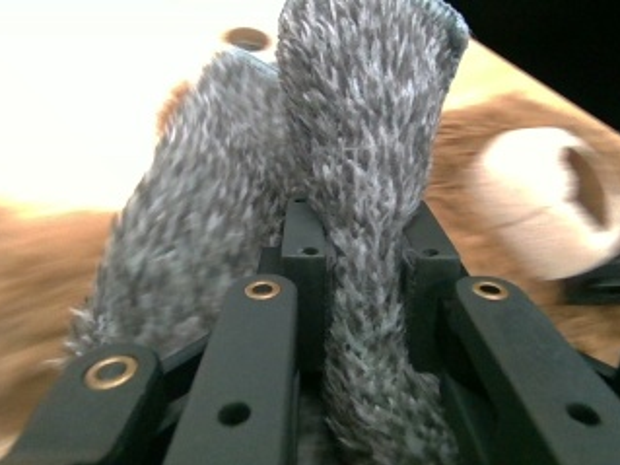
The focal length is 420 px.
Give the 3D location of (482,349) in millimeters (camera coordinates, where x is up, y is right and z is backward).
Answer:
(-17, 26, -61)

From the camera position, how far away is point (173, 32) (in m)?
0.381

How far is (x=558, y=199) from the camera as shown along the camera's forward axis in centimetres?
17.9

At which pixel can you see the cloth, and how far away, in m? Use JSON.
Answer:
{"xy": [362, 146], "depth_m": 0.087}

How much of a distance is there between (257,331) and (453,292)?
39mm

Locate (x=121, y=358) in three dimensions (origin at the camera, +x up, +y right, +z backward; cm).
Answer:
(-1.9, -2.8, -6.4)

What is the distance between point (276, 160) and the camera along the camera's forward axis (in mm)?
122

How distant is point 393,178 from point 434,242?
0.052ft

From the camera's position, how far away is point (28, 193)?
245 millimetres

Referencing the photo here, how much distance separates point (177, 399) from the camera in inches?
2.76

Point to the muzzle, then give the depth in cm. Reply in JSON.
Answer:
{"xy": [547, 199], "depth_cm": 18.0}

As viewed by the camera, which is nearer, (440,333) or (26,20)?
(440,333)

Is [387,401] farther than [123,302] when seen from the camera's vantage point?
No

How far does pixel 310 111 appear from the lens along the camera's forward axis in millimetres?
92

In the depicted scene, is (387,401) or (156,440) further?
(387,401)

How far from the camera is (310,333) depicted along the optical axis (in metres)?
0.083

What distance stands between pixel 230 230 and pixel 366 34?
0.196 ft

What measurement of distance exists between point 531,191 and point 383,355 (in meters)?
0.137

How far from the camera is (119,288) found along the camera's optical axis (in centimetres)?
10.9
